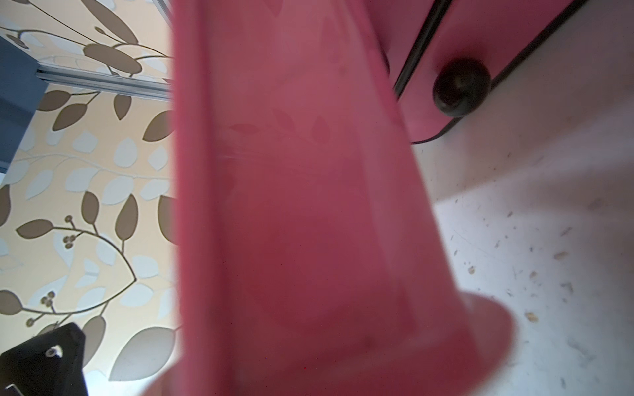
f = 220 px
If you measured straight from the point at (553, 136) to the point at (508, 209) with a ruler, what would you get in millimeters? I get 42 millimeters.
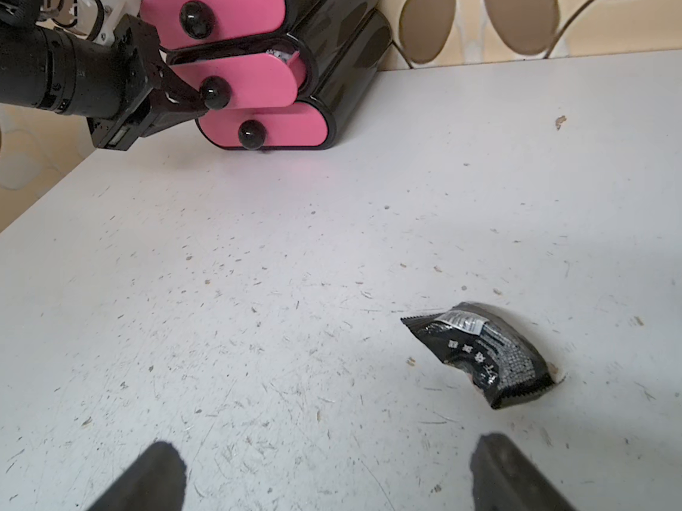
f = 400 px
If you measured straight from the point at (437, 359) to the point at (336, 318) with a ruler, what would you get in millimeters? I get 77 millimeters.
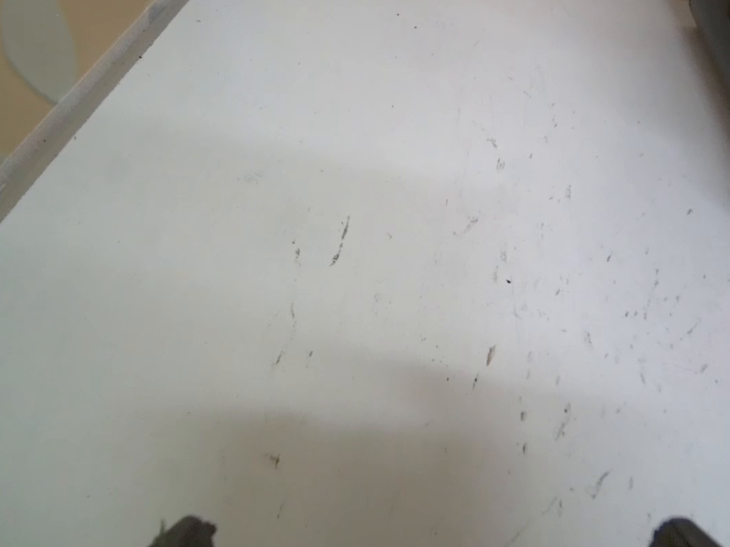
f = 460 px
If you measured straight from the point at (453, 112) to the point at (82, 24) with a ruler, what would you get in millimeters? I get 243 millimeters.
